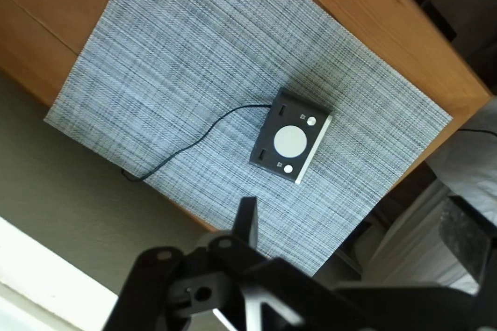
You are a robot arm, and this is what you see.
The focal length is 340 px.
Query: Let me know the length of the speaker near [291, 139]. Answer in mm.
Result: 99 mm
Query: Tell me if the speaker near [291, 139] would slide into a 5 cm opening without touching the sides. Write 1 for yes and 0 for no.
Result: 0
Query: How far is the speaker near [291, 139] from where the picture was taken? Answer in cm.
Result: 40.9 cm
